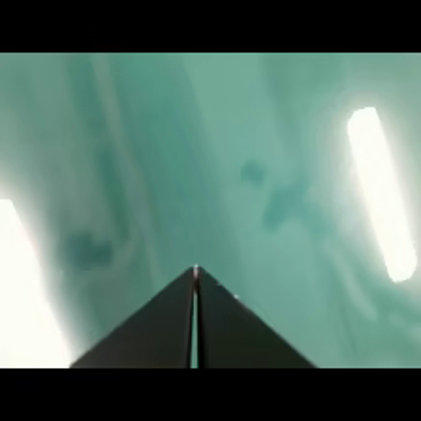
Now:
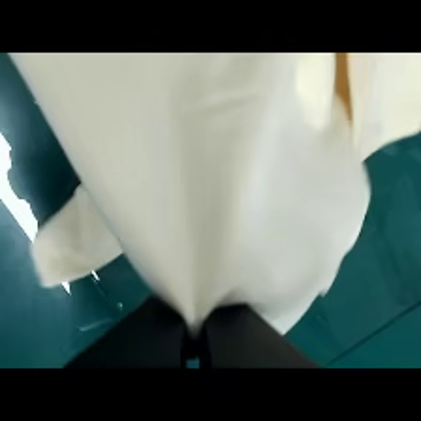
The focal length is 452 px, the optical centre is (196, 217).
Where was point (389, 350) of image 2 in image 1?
out of view
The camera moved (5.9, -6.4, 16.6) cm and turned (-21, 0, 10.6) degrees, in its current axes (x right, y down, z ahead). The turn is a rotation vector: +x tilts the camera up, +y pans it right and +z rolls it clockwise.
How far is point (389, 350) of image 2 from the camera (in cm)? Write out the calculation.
Match in image 1: out of view, so can't triangulate
Depth ~ 44.3 cm
